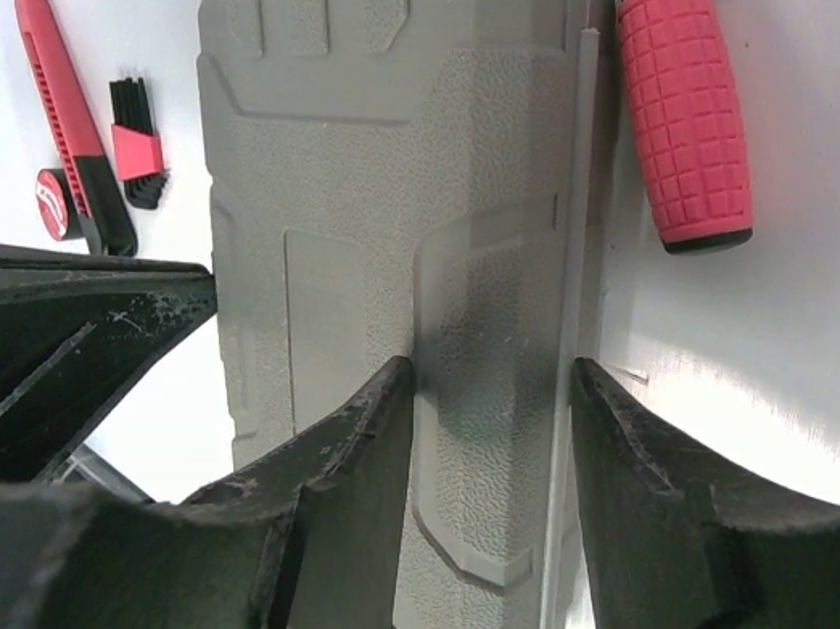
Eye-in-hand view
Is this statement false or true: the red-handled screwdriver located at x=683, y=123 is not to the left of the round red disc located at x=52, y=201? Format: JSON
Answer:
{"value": "true"}
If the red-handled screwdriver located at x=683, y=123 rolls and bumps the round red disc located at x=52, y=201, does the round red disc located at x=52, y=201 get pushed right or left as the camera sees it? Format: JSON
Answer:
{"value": "left"}
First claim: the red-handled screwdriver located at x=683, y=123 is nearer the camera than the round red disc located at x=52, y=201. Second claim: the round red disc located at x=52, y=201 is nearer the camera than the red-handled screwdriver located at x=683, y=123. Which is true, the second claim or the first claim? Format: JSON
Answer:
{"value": "the first claim"}
